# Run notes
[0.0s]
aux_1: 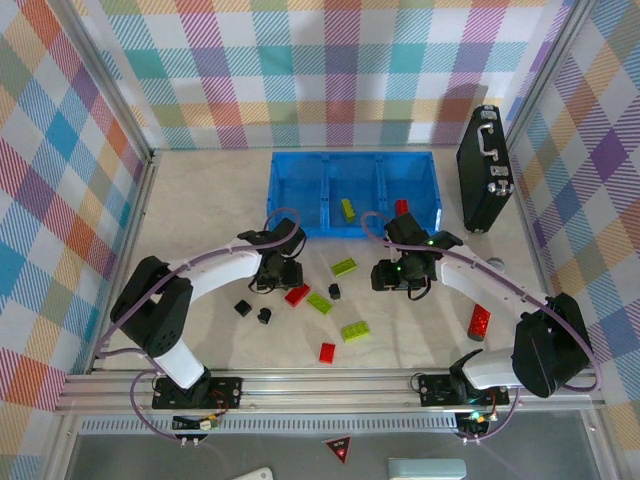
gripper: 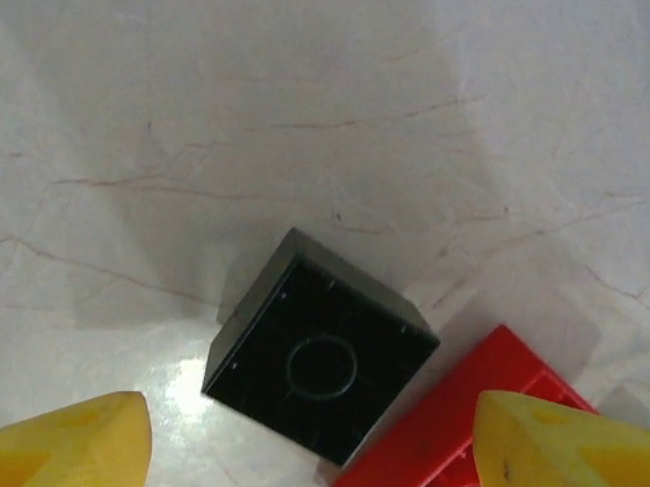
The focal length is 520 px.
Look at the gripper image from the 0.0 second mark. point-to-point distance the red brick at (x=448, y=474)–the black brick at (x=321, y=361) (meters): 0.039
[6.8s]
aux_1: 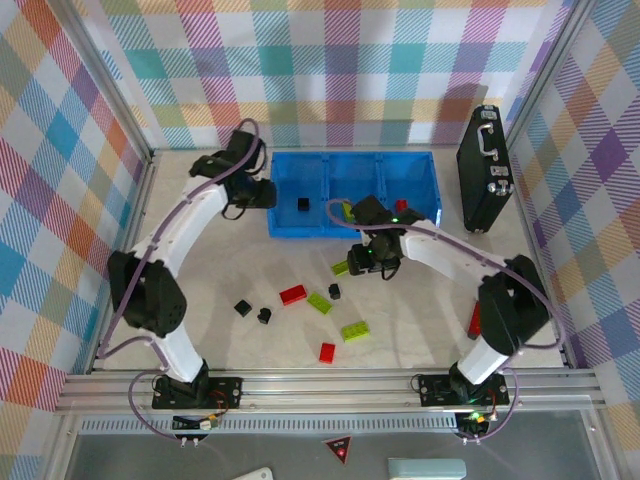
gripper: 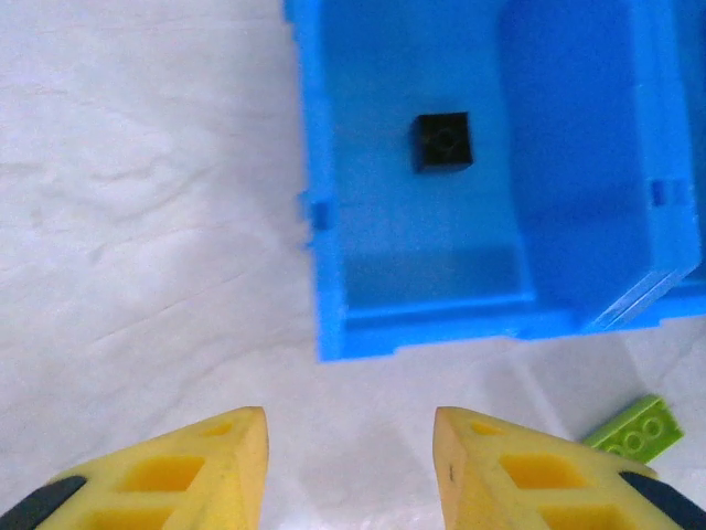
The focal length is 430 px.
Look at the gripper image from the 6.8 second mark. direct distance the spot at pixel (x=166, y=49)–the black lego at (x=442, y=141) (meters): 0.182
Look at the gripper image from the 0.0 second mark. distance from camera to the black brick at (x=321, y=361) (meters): 0.096
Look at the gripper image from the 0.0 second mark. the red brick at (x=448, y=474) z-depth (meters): 0.109
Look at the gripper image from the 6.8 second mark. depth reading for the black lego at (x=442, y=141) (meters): 0.260
